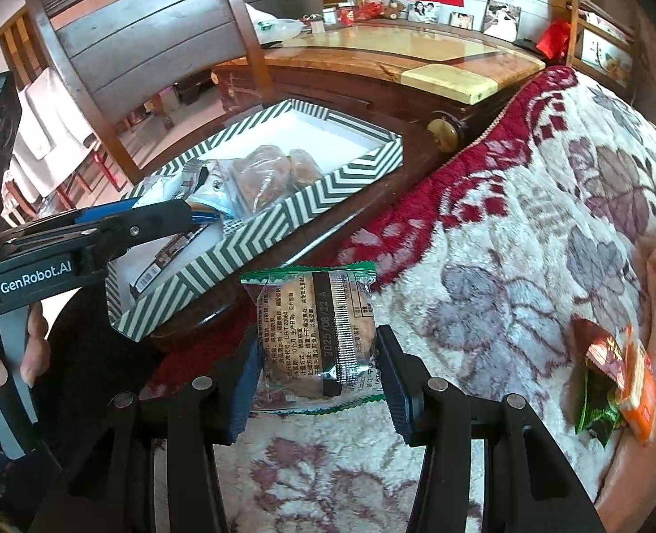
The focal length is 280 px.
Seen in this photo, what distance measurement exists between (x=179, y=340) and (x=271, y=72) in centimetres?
95.5

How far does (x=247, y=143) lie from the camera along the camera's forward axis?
0.364 meters

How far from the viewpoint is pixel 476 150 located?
32.2 centimetres

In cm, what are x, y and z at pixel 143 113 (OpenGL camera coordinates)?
(-182.4, 154.0, -198.4)

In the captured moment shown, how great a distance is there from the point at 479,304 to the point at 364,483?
0.153 m

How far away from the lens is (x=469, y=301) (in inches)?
7.59

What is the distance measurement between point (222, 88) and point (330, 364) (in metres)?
1.621

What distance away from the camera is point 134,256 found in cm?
26.6

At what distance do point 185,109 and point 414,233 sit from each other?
2.478 meters

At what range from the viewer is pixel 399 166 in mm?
286

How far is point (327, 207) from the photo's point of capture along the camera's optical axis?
253 millimetres

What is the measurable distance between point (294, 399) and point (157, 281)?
20.7cm

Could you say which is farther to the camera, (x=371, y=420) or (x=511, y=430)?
(x=371, y=420)

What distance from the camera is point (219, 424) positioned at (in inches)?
2.47

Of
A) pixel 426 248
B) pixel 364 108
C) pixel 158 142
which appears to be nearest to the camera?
pixel 426 248

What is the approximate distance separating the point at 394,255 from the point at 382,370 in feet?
0.479

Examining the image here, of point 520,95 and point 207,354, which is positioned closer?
point 207,354

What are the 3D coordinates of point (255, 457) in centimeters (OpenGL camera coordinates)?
(-4.9, -13.2, -15.3)

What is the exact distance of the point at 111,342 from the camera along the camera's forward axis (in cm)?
18.4

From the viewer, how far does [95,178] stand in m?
1.489

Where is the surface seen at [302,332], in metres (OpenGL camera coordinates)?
(-0.010, -0.026, -0.108)

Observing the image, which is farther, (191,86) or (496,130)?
(191,86)

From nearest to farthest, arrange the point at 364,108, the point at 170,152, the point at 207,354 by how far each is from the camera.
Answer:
the point at 207,354 < the point at 170,152 < the point at 364,108
